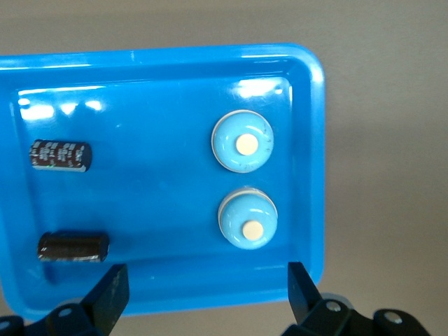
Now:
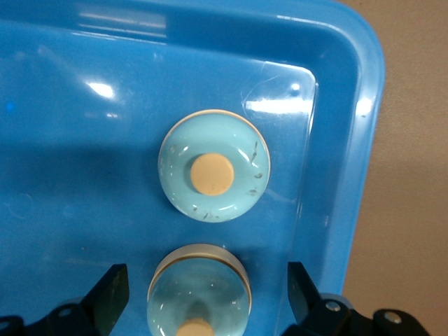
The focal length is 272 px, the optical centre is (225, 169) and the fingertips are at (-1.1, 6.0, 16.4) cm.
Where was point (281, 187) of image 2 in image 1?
[281, 145]
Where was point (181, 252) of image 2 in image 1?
[232, 194]
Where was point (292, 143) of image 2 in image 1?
[283, 120]
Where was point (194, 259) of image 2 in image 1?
[241, 196]
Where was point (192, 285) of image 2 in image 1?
[244, 207]
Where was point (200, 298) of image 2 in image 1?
[250, 213]
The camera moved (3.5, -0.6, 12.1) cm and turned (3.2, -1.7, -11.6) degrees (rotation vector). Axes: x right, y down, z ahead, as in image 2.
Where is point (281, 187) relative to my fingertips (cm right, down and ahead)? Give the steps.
Same point in image 1: (281, 145)
Lens distortion: small, but the parallax is too slight for a reliable depth
Depth by eye ≈ 17.0 cm
Right of the camera = (x − centre x) × depth / focal length = (281 − 225) × 17.0 / 272 = 3.5 cm
Down from the camera = (y − centre y) × depth / focal length = (187 − 169) × 17.0 / 272 = 1.1 cm
From the fingertips = (right, down, depth) − fingertips = (3.5, 1.1, 17.0) − (-1.1, 6.0, 16.4) = (4.6, -4.9, 0.6) cm
Between the fingers? no
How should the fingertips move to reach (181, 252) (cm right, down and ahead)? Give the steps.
Same point in image 1: (232, 194)
Lens distortion: small
Without the rotation = (232, 194) rotated by (-3.2, 1.7, 11.6) degrees = (233, 211)
Parallax in x = 233 − 181 = 52 px
Pixels from centre = 233 − 225 = 8 px
Depth = (focal length × move right − pixels from centre × move ahead) / parallax = (272 × 3.5 − 8 × 12.1) / 52 = (952 − 96.8) / 52 = 855.2 / 52 = 16.4 cm
Right of the camera = (x − centre x) × depth / focal length = (181 − 225) × 16.4 / 272 = -2.7 cm
Down from the camera = (y − centre y) × depth / focal length = (252 − 169) × 16.4 / 272 = 5.0 cm
From the fingertips = (right, down, depth) − fingertips = (-2.7, 5.0, 16.4) − (-1.1, 6.0, 16.4) = (-1.6, -1.0, 0.0) cm
Between the fingers? yes
